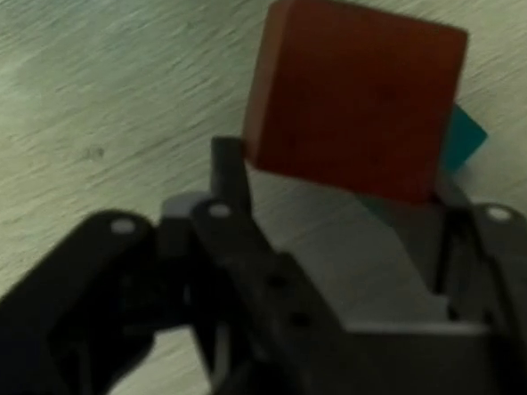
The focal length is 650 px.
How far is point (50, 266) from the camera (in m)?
0.107
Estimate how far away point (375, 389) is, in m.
0.074
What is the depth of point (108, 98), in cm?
28.9
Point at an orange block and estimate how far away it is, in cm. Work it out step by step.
Position in the image: (358, 69)
Edges: (331, 185), (372, 9)
Apparent size = √((372 − 331)² + (185 − 9)²) = 181 px
True size ≈ 4.2 cm
Distance = focal length × true size / apparent size = 650 × 4.2 / 181 = 15.1 cm
